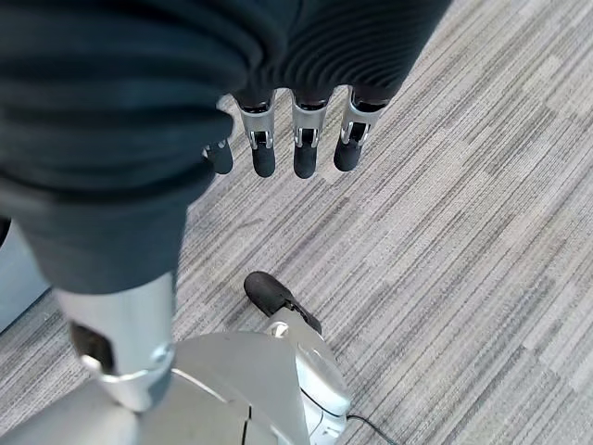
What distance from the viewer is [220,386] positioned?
128 millimetres

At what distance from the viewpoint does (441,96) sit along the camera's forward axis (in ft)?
2.125

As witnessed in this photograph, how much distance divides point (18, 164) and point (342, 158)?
0.510 feet

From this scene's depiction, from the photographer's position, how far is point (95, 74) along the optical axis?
40 millimetres

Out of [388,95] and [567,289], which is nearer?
[388,95]

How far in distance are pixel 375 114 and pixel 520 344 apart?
0.635 metres

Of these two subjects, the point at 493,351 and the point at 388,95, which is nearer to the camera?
the point at 388,95

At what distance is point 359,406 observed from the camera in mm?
548

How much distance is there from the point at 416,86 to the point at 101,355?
2.545ft

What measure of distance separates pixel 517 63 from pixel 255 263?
727 mm

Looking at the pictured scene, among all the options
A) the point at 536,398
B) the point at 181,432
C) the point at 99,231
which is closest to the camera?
the point at 99,231

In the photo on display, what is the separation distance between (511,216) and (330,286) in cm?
39.0

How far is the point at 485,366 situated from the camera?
1.781 ft

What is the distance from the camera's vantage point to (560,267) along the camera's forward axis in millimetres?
561

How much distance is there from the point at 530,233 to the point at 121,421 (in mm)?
731

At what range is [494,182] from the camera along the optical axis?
23.63 inches

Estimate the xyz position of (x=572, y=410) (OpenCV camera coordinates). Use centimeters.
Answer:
(52.4, 31.5, 51.6)

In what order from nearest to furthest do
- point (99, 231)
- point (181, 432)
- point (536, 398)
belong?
point (99, 231) → point (181, 432) → point (536, 398)

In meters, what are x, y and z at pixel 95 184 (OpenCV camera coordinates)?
(-0.030, -0.008, 0.046)

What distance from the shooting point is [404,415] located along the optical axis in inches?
21.30

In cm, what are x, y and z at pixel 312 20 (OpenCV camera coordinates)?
(0.6, -4.6, 6.2)

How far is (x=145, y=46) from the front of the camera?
42 millimetres

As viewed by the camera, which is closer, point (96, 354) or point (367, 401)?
point (96, 354)
